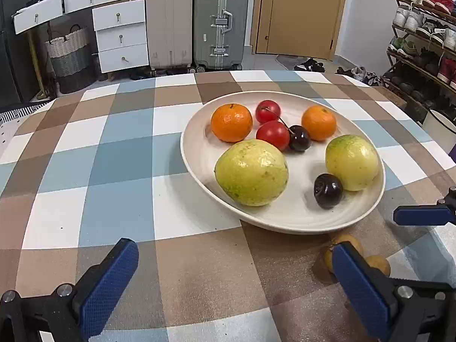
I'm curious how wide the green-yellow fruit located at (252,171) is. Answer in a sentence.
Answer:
In reality, the green-yellow fruit located at (252,171) is 6.1 cm wide.
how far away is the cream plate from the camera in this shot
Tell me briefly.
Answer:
The cream plate sits 23.2 cm from the camera.
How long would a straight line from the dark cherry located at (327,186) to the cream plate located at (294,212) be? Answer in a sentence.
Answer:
The Euclidean distance from the dark cherry located at (327,186) to the cream plate located at (294,212) measures 4.3 cm.
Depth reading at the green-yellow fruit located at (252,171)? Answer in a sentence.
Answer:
The distance between the lens and the green-yellow fruit located at (252,171) is 19.4 cm.
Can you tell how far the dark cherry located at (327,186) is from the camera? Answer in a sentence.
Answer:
The camera is separated from the dark cherry located at (327,186) by 22.2 cm.
